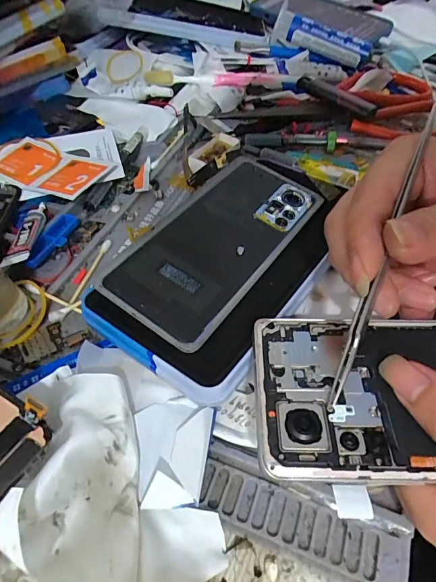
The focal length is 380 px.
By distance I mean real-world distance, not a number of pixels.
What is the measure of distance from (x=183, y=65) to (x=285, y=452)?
1.325 feet

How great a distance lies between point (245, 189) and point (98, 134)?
148 mm

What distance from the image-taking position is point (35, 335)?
0.22 metres

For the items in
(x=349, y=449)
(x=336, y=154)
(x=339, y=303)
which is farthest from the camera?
(x=336, y=154)

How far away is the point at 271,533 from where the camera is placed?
0.515 ft

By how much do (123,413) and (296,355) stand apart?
0.270 feet

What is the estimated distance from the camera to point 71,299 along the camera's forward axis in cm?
23.7

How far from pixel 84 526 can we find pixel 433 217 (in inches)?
7.64

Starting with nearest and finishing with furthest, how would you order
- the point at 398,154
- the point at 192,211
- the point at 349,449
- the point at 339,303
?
the point at 349,449
the point at 398,154
the point at 339,303
the point at 192,211

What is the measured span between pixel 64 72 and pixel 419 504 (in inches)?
18.04

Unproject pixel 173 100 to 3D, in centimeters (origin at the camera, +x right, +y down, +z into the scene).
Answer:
(-4.6, -19.5, 39.1)

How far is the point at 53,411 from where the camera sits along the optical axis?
178mm

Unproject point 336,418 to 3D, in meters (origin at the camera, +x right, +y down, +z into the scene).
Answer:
(0.048, 0.051, 0.155)

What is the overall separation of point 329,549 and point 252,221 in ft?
0.60

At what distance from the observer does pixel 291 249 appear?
0.24 m

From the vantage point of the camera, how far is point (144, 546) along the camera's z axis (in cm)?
15.1

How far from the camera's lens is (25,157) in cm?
30.8

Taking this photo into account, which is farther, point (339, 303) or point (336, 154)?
point (336, 154)

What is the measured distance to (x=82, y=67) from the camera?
387mm

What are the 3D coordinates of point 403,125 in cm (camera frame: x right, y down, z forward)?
(18.3, -16.3, 37.8)

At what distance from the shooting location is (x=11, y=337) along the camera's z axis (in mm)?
216

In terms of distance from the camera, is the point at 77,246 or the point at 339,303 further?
the point at 77,246
